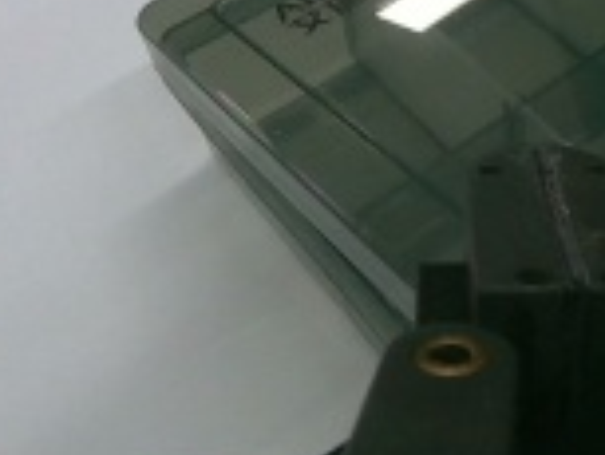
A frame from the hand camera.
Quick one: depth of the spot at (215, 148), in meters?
around 0.234 m
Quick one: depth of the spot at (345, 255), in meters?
around 0.170 m
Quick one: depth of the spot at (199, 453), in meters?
around 0.193 m
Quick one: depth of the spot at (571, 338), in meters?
around 0.069 m
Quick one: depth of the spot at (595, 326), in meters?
around 0.068 m
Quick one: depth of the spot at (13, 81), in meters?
around 0.259 m
